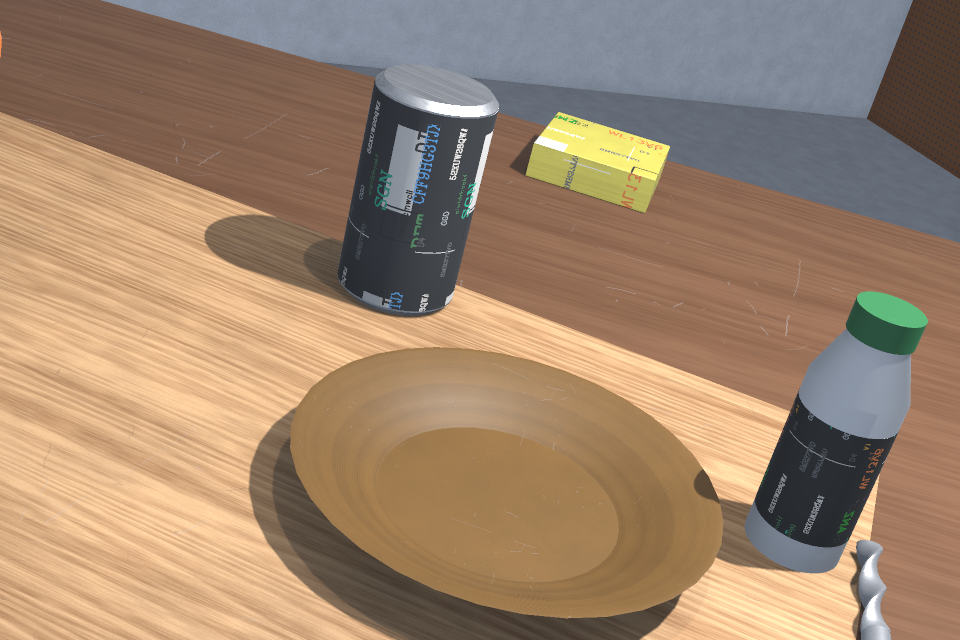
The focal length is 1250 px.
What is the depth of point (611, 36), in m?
4.304
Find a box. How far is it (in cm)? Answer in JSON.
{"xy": [598, 161], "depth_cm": 89.3}
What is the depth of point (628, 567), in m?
0.516
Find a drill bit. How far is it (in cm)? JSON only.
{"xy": [871, 591], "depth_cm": 54.1}
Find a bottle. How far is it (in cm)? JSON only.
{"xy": [837, 436], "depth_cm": 52.5}
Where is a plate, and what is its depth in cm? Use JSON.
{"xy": [506, 482], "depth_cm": 55.8}
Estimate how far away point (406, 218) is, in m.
0.649
